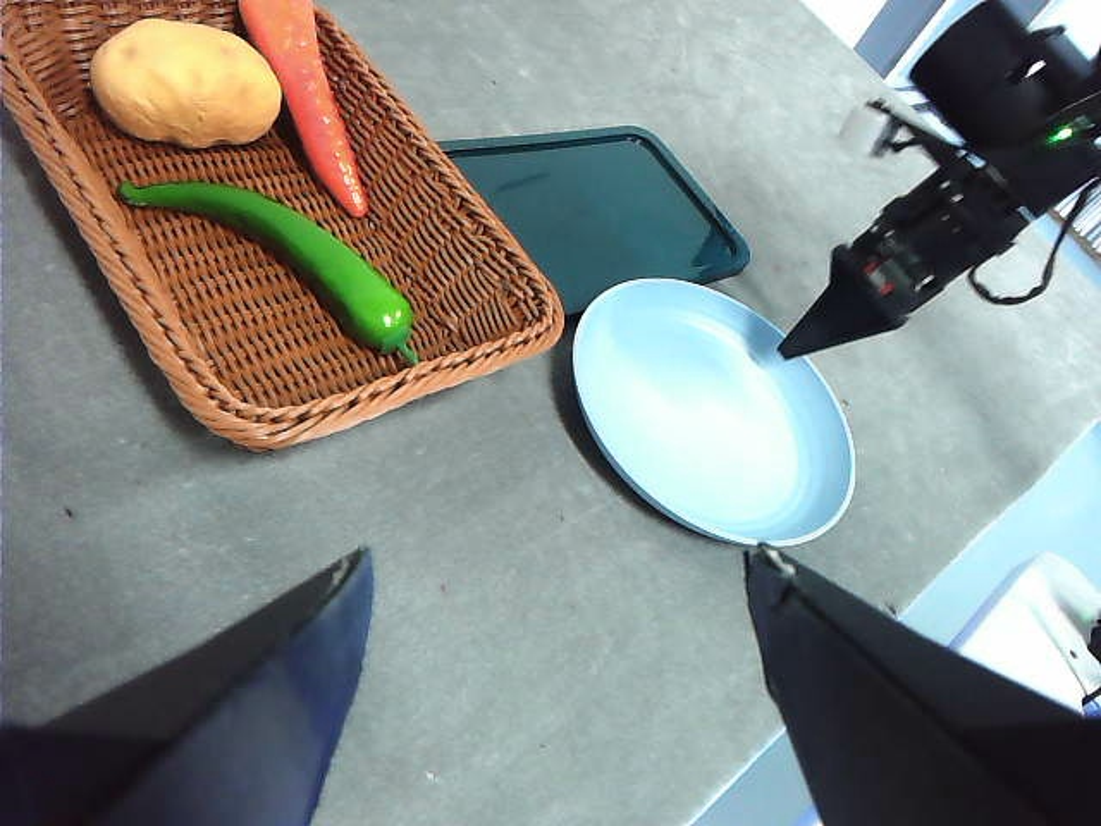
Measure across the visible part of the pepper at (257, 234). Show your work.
Real size ~ 14.1 cm
Endpoints: (170, 182), (411, 326)
Apparent size = sqrt((411 - 170)**2 + (326 - 182)**2) = 281 px
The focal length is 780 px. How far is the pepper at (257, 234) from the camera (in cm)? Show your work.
Distance = focal length * real size / apparent size = 780 * 14.1 / 281 = 39.1 cm
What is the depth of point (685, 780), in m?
0.356
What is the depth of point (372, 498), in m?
0.372
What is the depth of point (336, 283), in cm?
38.8
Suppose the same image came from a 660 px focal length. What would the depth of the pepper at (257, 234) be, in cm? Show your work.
Distance = focal length * real size / apparent size = 660 * 14.1 / 281 = 33.1 cm
